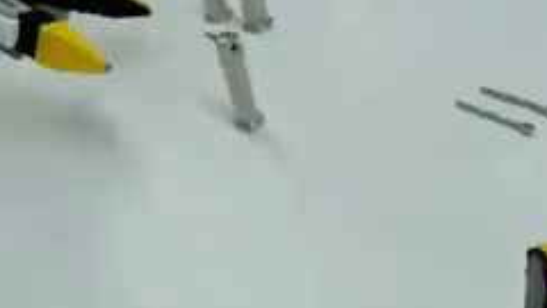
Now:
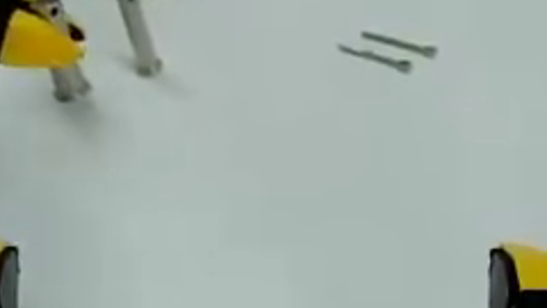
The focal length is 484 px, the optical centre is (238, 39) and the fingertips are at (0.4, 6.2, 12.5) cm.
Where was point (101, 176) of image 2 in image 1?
[195, 226]
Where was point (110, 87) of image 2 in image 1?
[206, 138]
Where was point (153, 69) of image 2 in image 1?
[254, 123]
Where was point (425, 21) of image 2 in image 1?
[529, 68]
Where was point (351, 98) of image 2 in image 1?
[470, 165]
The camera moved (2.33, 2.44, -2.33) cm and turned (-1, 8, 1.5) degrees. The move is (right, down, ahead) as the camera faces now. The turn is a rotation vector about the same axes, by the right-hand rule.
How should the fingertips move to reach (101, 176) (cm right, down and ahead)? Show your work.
Match in image 1: (195, 226)
Lens distortion: too large to triangulate
Depth ≈ 24.7 cm
Right of the camera ≈ -7.4 cm
Down from the camera ≈ 7.4 cm
Offset = (right, down, depth) − fingertips = (-7.4, 7.4, 24.7) − (0.4, 6.2, 12.5) = (-7.8, 1.2, 12.2) cm
If I closed now, would that point be between the fingertips? no
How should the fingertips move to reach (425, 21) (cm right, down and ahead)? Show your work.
Match in image 1: (529, 68)
Lens distortion: too large to triangulate
Depth ≈ 32.2 cm
Right of the camera ≈ 13.1 cm
Down from the camera ≈ -1.3 cm
Offset = (right, down, depth) − fingertips = (13.1, -1.3, 32.2) − (0.4, 6.2, 12.5) = (12.7, -7.5, 19.7) cm
If I closed now, would that point be between the fingertips? no
